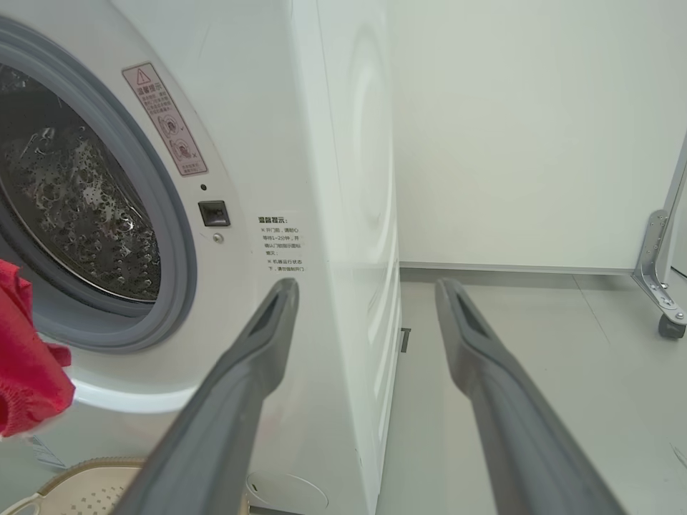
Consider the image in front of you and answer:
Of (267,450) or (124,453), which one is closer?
(267,450)

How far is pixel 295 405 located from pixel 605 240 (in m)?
0.855

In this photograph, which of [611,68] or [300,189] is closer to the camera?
[300,189]

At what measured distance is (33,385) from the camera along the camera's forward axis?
0.249 m

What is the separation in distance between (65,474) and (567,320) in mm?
997

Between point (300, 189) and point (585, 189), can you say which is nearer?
point (300, 189)

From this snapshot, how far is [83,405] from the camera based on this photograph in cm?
43.8

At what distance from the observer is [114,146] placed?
27.3 centimetres

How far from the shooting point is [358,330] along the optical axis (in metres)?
0.362

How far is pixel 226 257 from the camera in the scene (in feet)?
1.003

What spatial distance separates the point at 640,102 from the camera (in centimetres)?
69.5

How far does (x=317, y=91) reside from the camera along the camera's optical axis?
24.3 centimetres

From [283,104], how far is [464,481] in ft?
1.895

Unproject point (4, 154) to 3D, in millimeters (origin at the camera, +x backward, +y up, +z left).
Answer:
(-431, 126, 417)

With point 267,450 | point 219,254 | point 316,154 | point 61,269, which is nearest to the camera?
point 316,154

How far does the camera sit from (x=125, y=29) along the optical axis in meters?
0.237

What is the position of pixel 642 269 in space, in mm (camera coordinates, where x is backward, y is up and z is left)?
(-827, -27, -736)

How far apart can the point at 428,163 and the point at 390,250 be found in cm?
32.7

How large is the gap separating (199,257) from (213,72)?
15.2 centimetres

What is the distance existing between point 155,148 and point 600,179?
34.66 inches

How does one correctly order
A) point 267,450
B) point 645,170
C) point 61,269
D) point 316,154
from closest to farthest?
point 316,154
point 267,450
point 61,269
point 645,170

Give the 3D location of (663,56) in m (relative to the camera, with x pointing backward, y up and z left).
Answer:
(-0.652, 0.385, -0.611)

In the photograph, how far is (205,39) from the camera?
21.8cm
